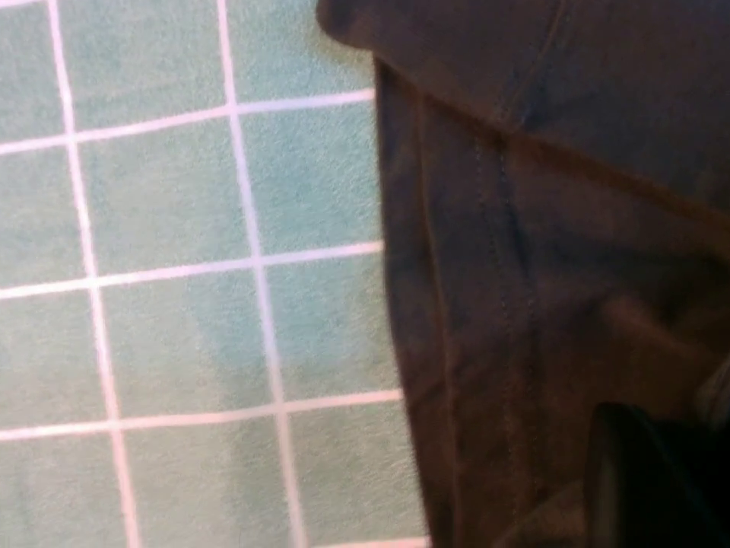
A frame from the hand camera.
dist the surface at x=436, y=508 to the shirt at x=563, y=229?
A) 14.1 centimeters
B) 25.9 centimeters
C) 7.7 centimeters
C) 7.7 centimeters
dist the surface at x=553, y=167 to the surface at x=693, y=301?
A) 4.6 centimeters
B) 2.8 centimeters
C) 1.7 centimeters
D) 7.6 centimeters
A) 4.6 centimeters
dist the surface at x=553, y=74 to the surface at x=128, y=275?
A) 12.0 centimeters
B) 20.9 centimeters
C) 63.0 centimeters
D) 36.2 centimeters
A) 12.0 centimeters
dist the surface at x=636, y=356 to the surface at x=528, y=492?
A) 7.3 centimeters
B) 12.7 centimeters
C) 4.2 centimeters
C) 4.2 centimeters
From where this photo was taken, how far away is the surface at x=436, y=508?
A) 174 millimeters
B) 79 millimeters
A) 174 millimeters
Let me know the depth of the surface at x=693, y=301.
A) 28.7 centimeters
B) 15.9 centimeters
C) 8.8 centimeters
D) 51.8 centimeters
B) 15.9 centimeters
